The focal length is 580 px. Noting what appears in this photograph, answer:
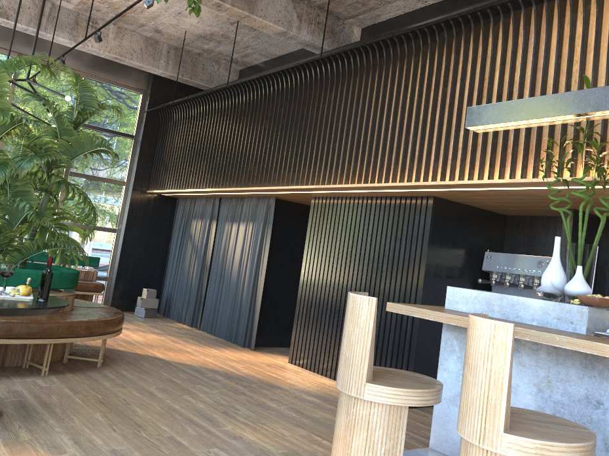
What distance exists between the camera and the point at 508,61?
4.52 meters

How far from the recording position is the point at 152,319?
9.60 metres

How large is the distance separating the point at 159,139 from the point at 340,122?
5.13 meters

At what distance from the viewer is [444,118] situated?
501cm

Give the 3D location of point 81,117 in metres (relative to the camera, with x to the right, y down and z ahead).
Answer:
(-2.38, -1.19, 6.45)

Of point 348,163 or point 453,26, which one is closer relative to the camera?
point 453,26

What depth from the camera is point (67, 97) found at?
6546 millimetres

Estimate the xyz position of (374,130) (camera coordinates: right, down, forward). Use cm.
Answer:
(70, -98, 573)

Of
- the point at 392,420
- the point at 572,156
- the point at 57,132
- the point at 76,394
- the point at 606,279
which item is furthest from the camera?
the point at 57,132

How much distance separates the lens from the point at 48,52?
9.43m

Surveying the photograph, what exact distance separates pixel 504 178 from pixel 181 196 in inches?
268

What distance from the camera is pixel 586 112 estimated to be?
322 cm

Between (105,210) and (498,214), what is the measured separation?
22.0 feet

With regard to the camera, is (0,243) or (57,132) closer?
(0,243)

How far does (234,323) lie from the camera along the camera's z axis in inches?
324

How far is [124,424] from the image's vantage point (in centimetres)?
417

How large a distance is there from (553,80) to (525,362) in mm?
2085

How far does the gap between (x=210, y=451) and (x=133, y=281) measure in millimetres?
6847

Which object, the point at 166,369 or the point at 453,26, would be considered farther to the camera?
the point at 166,369

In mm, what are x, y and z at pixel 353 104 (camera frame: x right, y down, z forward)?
(520, -1313, 6084)

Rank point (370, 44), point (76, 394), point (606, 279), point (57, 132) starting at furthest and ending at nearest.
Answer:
point (57, 132)
point (370, 44)
point (606, 279)
point (76, 394)

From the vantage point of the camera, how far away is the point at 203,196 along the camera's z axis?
951 centimetres

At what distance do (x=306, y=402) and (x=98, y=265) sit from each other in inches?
229
